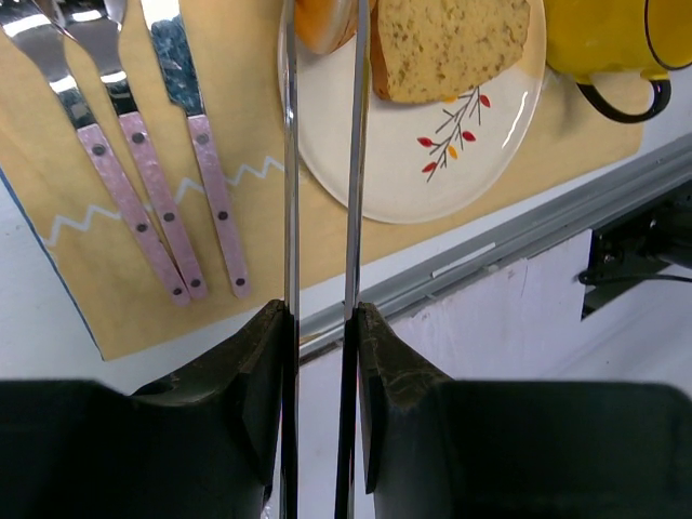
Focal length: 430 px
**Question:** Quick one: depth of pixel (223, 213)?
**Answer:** 257 millimeters.

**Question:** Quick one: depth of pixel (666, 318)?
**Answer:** 600 millimeters.

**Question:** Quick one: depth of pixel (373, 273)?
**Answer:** 336 millimeters.

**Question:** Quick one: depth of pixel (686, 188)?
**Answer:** 487 millimeters.

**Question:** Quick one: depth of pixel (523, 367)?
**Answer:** 477 millimeters.

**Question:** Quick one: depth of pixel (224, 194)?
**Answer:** 255 millimeters.

